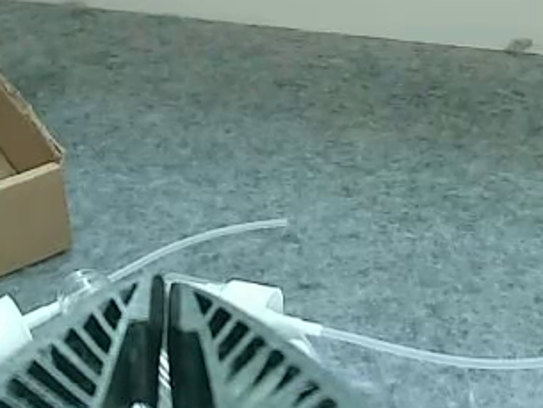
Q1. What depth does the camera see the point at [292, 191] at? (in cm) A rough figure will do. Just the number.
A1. 35

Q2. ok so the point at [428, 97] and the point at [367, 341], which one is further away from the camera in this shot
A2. point at [428, 97]

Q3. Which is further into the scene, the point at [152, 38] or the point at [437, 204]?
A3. point at [152, 38]

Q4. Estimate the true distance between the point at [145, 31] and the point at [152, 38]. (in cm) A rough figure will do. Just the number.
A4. 1

